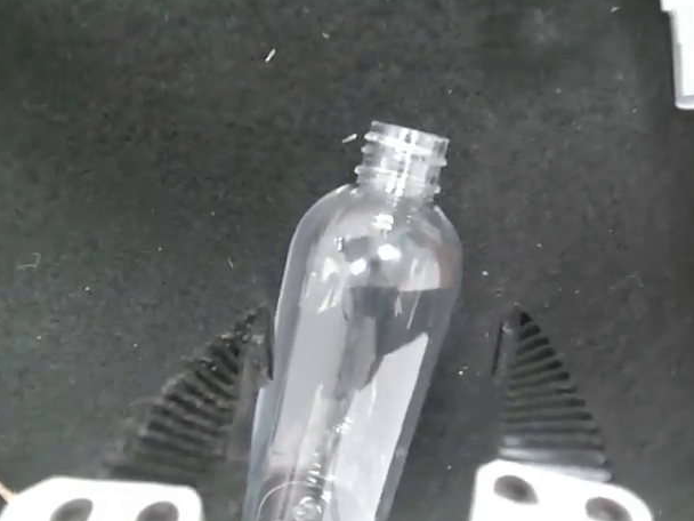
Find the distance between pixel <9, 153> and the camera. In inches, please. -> 5.1
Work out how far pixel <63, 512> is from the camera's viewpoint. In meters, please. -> 0.073
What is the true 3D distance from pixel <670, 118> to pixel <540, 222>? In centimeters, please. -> 4.2
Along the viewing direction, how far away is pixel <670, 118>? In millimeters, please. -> 137
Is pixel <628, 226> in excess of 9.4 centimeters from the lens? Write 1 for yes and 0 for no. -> 1
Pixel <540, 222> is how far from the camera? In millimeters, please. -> 143
